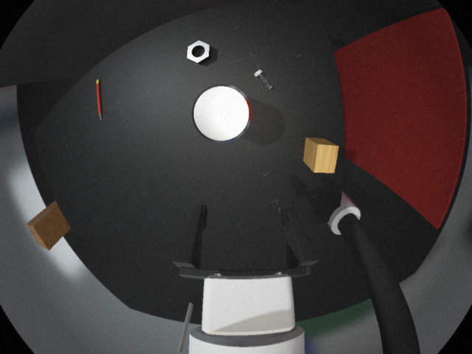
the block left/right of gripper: right
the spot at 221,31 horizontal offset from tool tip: left: 3cm
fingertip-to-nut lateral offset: left: 8cm
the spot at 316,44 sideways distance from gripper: right: 14cm
